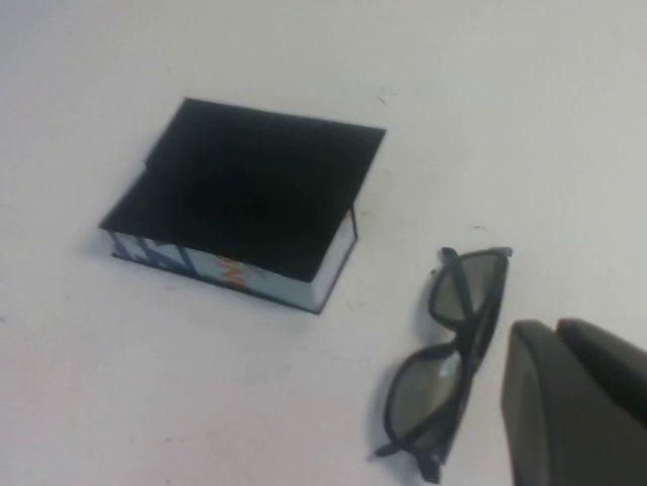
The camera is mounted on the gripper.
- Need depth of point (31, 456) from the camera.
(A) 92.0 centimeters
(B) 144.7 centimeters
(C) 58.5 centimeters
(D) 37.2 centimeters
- (D) 37.2 centimeters
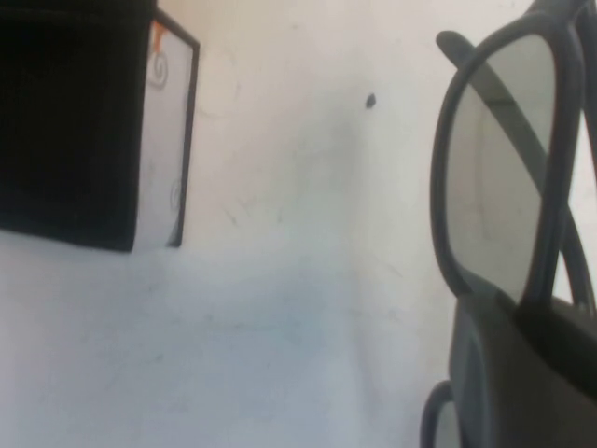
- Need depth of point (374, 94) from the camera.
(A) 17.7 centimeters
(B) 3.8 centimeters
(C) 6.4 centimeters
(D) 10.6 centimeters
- (A) 17.7 centimeters
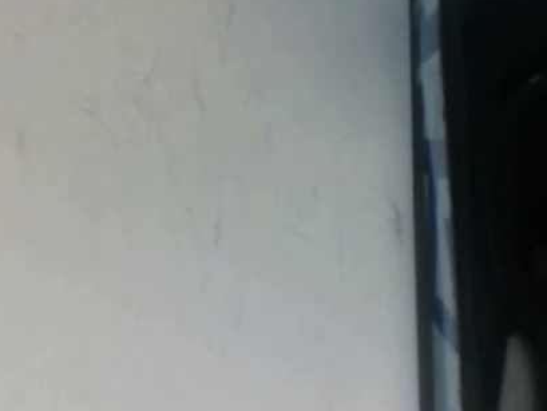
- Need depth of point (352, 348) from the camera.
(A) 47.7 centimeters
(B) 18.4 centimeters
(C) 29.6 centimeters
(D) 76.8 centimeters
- (B) 18.4 centimeters
